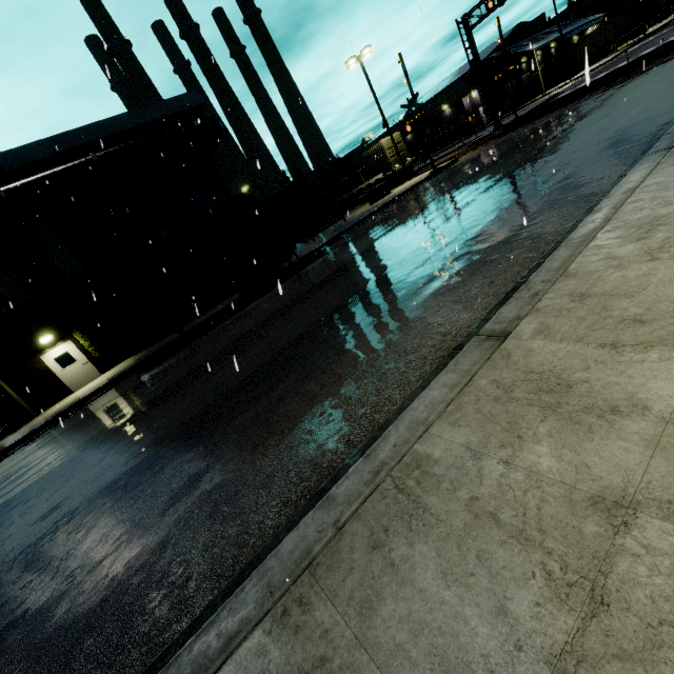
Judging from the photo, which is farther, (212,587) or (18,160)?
(18,160)

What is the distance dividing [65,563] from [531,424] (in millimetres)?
5452

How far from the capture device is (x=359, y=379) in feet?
14.5

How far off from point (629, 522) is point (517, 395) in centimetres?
105

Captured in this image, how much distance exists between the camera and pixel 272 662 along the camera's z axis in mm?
1757

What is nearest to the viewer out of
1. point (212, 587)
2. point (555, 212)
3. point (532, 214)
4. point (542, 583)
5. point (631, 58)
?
point (542, 583)

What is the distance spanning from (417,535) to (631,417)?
1395mm

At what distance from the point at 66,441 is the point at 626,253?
13260 mm

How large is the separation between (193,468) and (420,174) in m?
30.5

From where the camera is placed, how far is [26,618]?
3.58 m

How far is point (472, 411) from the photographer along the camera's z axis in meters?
2.57

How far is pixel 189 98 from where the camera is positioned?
19.0 metres

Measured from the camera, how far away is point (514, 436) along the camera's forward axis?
2.20 metres

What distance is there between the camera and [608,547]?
148 cm

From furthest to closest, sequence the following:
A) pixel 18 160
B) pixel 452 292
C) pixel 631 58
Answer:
pixel 631 58 → pixel 18 160 → pixel 452 292

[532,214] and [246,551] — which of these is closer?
[246,551]

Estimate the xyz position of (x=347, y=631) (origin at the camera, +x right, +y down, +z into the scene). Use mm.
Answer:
(51, 1494, 1710)

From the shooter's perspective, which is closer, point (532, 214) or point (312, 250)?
point (532, 214)

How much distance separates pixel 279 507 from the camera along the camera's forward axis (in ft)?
10.2

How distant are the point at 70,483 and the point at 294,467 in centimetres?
587

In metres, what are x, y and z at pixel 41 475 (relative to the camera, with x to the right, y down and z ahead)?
(-7.14, 3.35, 8.14)

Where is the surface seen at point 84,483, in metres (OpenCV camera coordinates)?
(-4.63, 2.70, 6.18)

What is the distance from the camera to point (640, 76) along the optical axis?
1559 cm
